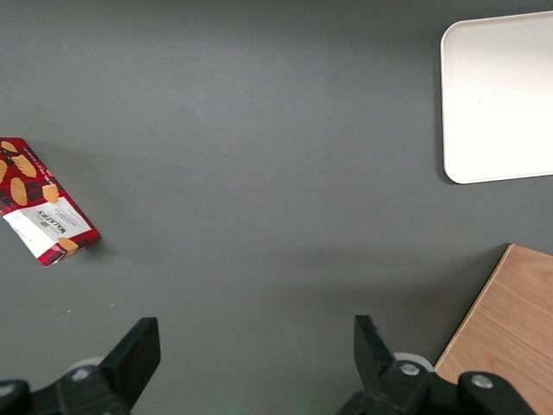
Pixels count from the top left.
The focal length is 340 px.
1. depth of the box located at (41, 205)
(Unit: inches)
around 21.1 inches
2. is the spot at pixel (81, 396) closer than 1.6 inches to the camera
no
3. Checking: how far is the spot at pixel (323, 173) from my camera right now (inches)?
around 23.1 inches
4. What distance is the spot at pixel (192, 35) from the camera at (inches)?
around 21.5 inches
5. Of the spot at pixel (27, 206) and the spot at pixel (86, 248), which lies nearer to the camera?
the spot at pixel (27, 206)
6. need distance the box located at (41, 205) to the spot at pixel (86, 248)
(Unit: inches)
around 4.3 inches
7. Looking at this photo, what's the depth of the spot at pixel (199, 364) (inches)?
around 25.4 inches
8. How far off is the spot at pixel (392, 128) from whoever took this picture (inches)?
around 22.6 inches
